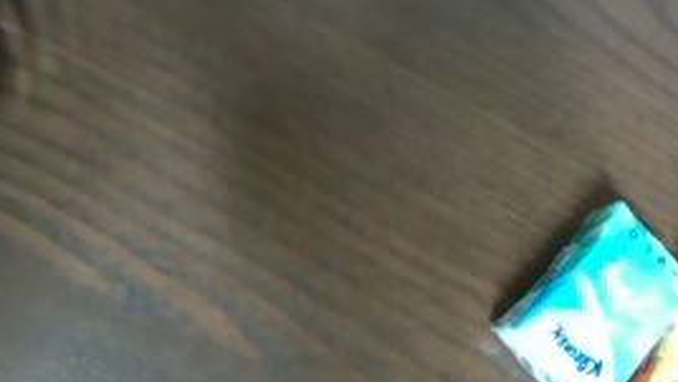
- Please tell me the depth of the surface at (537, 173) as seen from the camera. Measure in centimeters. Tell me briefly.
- 37.0 cm, roughly.
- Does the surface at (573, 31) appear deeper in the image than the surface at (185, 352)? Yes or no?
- Yes.
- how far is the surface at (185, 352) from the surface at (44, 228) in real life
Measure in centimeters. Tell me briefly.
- Roughly 7.2 cm in a straight line.
